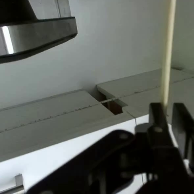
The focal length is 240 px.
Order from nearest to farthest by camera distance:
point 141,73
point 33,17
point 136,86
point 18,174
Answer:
point 33,17, point 18,174, point 136,86, point 141,73

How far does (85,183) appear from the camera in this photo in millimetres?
89

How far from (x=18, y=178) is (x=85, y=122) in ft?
0.626

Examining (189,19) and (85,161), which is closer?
(85,161)

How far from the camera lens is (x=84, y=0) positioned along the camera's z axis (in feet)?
2.327

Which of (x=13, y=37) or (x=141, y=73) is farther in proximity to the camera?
(x=141, y=73)

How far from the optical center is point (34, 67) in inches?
28.33

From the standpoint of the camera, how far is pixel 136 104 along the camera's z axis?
58.1 centimetres

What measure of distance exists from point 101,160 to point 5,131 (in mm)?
509

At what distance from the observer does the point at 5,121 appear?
62.4cm

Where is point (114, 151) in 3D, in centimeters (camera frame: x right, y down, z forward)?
(0.8, 2.4, 10.5)

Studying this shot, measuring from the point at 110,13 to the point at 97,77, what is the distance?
0.206 m

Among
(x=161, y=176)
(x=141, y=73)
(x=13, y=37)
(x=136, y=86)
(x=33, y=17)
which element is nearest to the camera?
(x=161, y=176)

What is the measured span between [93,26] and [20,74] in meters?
0.257

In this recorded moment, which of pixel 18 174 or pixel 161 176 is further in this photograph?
pixel 18 174

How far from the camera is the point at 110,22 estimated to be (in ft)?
2.476

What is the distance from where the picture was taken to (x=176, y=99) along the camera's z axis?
584 millimetres

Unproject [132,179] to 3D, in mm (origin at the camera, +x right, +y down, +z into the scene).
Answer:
(18, 41, 121)

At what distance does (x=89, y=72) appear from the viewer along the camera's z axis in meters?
0.781

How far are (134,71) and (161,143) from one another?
2.446ft

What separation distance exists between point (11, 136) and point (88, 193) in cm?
48.1

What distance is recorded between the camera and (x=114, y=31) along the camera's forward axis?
30.27 inches

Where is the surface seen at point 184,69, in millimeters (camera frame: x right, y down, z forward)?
(305, -97, 815)
